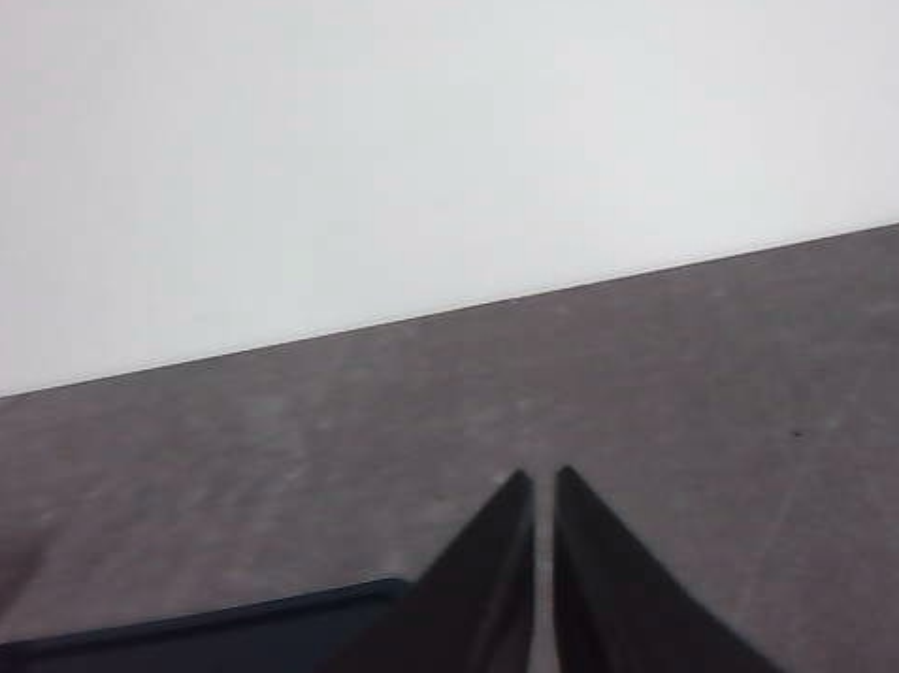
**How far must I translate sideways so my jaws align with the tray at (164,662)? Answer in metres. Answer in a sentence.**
I need to move sideways to line up with the tray at (164,662), and the move is 0.193 metres to the left.

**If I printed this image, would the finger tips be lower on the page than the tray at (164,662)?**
No.

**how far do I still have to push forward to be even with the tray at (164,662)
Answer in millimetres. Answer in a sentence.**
Measured along the approach axis, the fingertips are short of the tray at (164,662) by 237 millimetres.

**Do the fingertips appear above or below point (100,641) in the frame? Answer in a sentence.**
The fingertips appear above point (100,641) in the frame.

